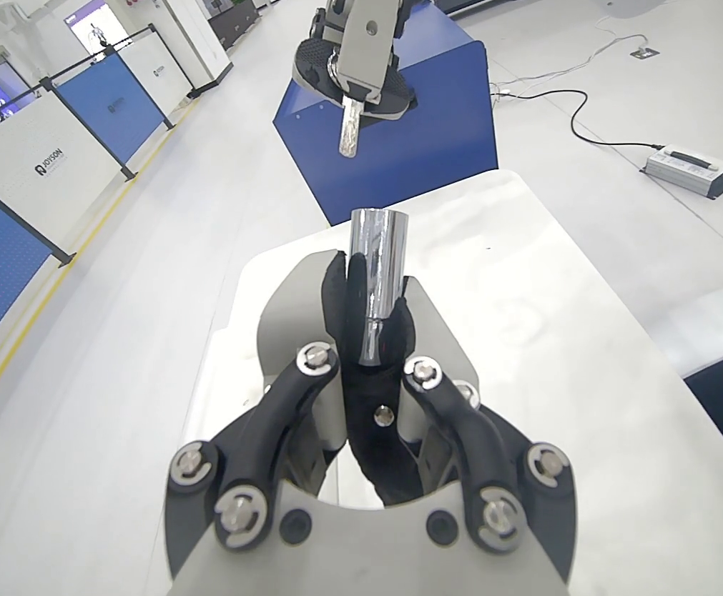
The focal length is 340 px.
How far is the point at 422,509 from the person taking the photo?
62mm

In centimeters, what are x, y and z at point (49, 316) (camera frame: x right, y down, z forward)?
(-224.2, 13.3, 242.5)

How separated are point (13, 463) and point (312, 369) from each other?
7.733 feet

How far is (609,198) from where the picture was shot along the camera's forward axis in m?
1.266

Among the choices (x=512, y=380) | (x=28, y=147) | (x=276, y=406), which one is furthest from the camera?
(x=28, y=147)

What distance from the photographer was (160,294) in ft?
6.601

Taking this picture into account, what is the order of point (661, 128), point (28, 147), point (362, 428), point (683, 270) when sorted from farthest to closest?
point (28, 147), point (661, 128), point (683, 270), point (362, 428)

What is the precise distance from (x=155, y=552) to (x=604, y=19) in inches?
156.98

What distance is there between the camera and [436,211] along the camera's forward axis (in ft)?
2.085

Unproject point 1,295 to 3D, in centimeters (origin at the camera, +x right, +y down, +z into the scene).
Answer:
(-278.6, -1.5, 254.7)

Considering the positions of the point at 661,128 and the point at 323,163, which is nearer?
the point at 323,163

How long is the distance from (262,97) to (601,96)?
3.656 m

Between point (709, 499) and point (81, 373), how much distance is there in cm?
239.0

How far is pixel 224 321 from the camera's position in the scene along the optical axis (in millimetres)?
1636

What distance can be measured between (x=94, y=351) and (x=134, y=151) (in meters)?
3.270

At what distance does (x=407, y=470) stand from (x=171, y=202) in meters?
3.386

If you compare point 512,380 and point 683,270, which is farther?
point 683,270

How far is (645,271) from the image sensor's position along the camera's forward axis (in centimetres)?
103.2

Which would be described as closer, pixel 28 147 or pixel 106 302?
pixel 106 302

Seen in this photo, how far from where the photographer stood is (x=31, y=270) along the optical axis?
109.27 inches

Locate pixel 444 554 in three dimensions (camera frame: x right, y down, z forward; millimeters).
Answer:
(14, 42, 56)

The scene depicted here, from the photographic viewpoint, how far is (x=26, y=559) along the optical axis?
1202 mm

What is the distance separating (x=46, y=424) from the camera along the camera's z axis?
1.671 meters
